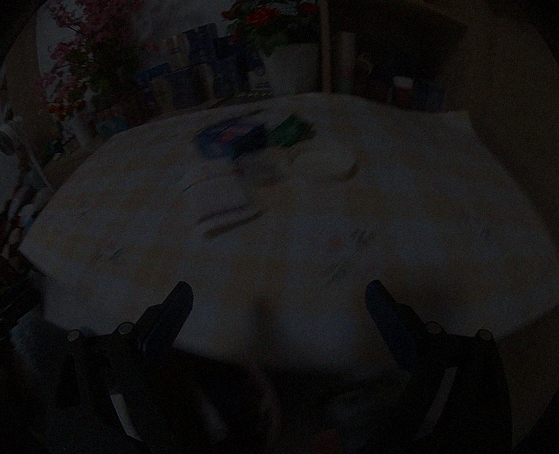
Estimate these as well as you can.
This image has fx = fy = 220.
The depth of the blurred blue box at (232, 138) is 28.3 centimeters.
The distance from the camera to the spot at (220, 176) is 24.2 centimeters.
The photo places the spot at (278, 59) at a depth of 44.7 centimeters.
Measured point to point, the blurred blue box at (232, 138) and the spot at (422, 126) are 43.7 centimeters apart.
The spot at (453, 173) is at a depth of 26.5 centimeters.
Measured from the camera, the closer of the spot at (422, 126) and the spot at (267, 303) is the spot at (267, 303).
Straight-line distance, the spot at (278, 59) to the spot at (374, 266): 55.2 centimeters.
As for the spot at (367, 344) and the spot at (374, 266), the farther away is the spot at (374, 266).
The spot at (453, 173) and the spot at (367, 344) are 31.4 centimeters apart.
